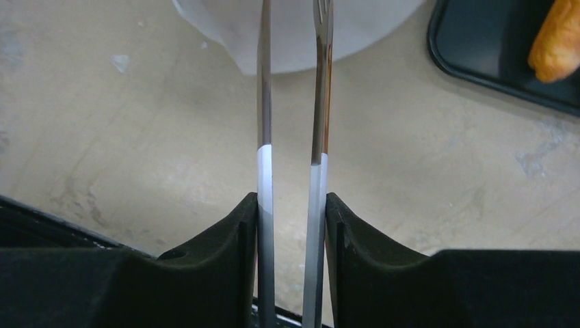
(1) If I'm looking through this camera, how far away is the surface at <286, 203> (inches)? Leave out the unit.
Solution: 12.0
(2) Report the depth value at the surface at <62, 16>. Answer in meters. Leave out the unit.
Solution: 0.280
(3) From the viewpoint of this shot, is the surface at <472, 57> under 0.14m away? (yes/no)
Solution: no
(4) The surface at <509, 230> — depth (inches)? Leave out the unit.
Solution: 11.9
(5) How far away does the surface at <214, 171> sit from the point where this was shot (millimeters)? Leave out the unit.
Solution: 301
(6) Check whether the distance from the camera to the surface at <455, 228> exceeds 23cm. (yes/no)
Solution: yes
